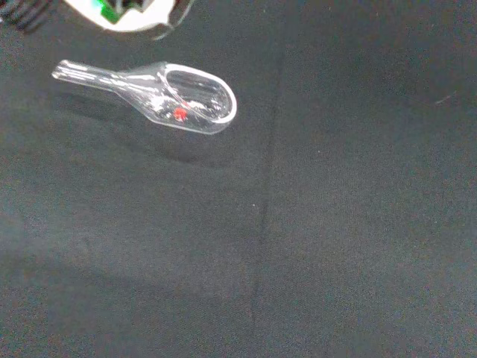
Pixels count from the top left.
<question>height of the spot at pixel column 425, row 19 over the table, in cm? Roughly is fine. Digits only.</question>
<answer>0</answer>
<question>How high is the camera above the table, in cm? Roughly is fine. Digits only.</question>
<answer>23</answer>
